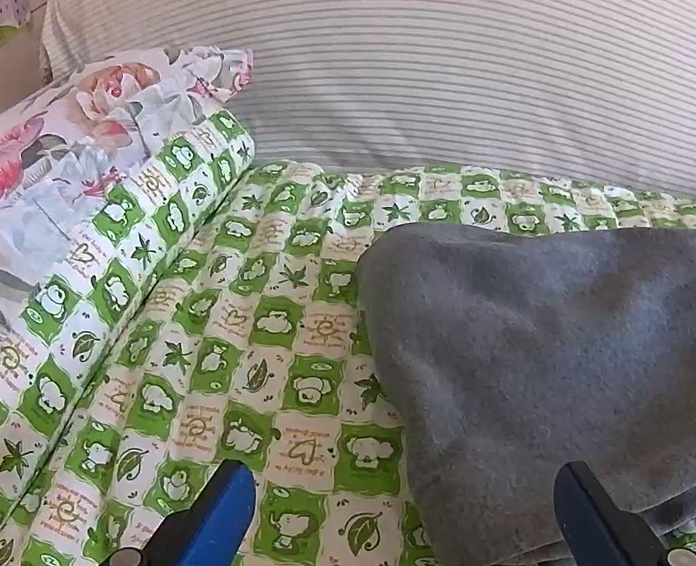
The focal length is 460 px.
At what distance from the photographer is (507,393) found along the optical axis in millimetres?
215

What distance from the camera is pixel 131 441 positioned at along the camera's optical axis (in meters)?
0.26

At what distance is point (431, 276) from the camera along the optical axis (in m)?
0.27

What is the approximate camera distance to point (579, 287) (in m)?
0.26

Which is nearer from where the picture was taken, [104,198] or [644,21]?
[104,198]

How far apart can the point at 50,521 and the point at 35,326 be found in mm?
125

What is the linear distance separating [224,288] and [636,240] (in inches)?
12.15

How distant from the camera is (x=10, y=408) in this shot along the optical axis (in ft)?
0.75

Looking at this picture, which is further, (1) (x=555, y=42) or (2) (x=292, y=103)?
(2) (x=292, y=103)

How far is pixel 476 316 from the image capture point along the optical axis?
0.25 meters

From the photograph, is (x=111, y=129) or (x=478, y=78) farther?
(x=478, y=78)

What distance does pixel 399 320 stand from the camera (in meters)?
0.26

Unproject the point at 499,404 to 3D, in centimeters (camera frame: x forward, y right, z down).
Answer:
(21.1, 7.4, 5.9)

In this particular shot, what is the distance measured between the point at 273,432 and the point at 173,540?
0.630 ft

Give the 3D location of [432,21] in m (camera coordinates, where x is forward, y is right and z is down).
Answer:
(0.435, 0.081, -0.284)

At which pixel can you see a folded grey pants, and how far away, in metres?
(596, 382), 0.212 metres

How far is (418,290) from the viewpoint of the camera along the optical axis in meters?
0.27

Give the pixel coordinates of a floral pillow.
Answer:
[0,210]

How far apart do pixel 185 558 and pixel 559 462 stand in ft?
0.57

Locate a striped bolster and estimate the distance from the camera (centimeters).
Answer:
(483, 47), 44.1 centimeters
